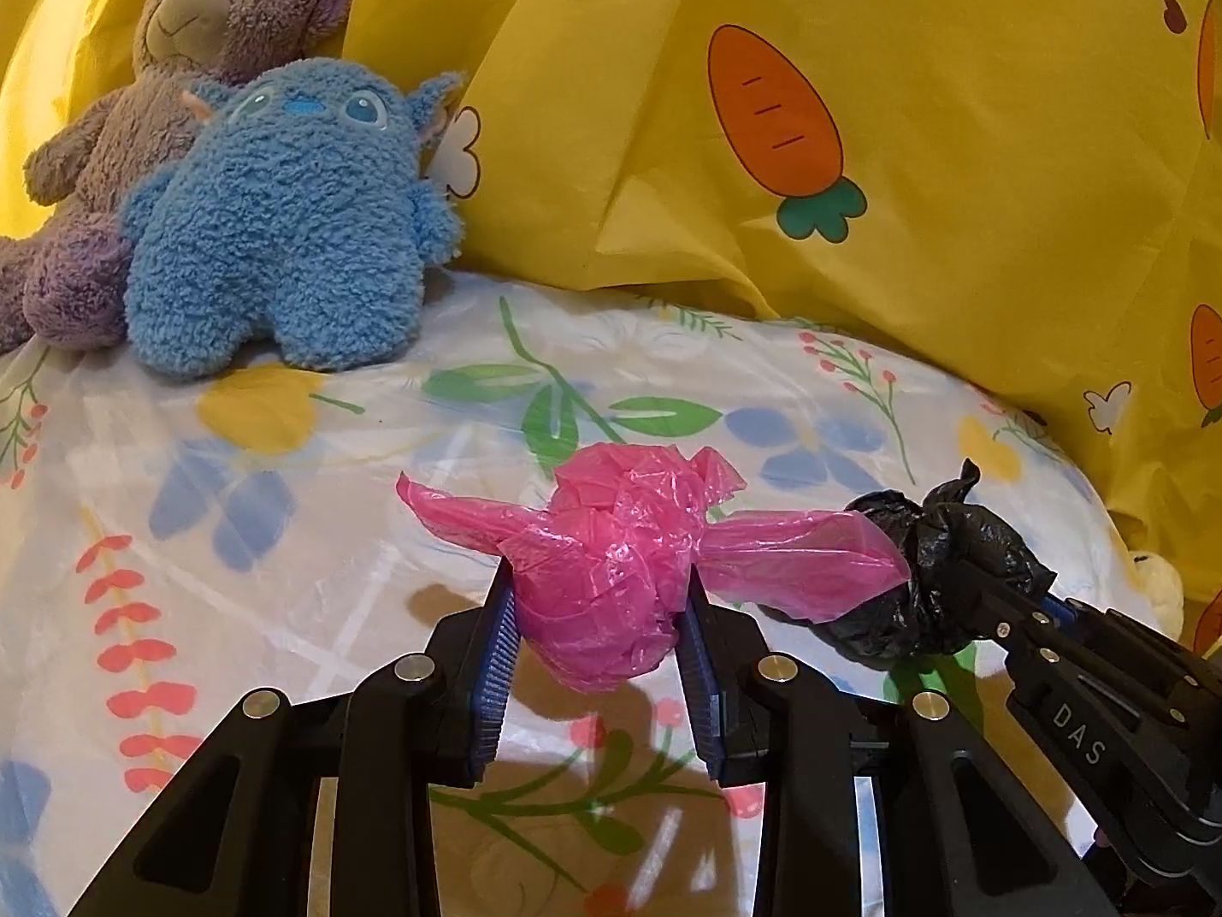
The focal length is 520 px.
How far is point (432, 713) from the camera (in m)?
0.069
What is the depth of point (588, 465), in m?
0.112
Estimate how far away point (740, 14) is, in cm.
23.2
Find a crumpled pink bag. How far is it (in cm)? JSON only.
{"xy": [612, 576], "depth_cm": 9.4}
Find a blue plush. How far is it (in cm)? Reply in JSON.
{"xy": [287, 225], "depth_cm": 19.6}
